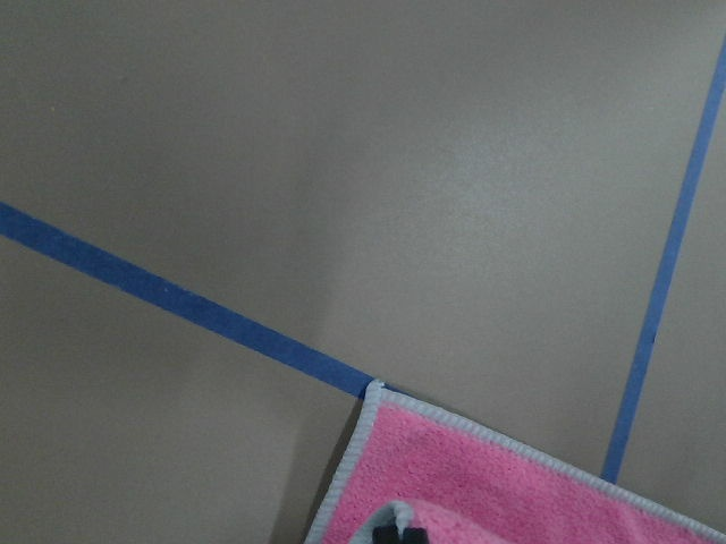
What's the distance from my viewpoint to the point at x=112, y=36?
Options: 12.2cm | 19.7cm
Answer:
19.7cm
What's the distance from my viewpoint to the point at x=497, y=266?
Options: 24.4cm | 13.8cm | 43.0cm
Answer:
24.4cm
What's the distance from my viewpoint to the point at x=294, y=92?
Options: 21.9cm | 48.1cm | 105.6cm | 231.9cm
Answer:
21.9cm
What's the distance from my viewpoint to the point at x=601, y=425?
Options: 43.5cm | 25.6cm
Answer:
25.6cm
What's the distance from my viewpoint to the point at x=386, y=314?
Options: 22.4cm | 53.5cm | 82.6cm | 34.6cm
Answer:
22.4cm
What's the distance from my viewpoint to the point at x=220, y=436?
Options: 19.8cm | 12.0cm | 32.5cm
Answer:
19.8cm
